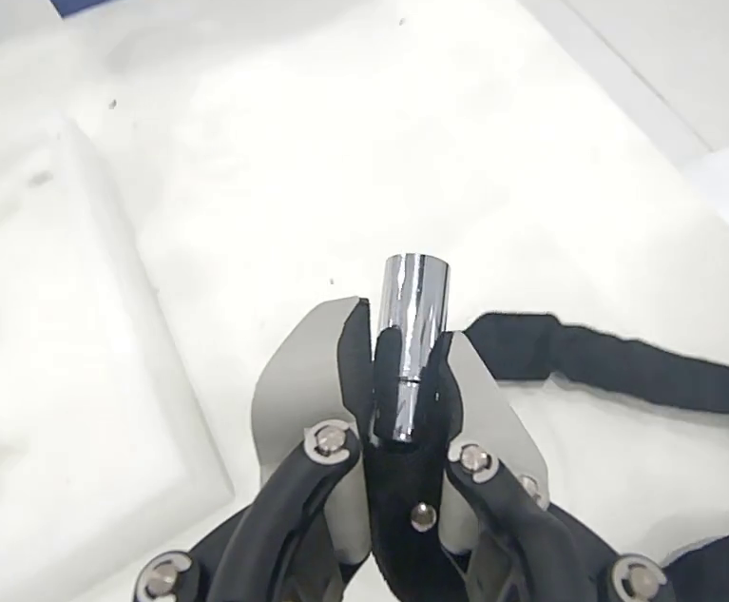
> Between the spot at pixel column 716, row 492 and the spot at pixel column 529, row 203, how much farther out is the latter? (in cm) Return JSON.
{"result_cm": 10.6}
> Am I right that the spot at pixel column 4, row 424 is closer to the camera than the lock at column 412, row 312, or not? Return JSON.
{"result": false}
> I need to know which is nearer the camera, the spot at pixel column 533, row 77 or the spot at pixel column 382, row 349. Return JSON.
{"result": "spot at pixel column 382, row 349"}
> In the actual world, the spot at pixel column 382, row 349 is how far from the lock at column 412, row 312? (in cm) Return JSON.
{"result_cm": 1.3}
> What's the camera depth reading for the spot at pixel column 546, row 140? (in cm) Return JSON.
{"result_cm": 30.7}
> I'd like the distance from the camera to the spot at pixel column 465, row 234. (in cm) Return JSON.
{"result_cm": 27.5}
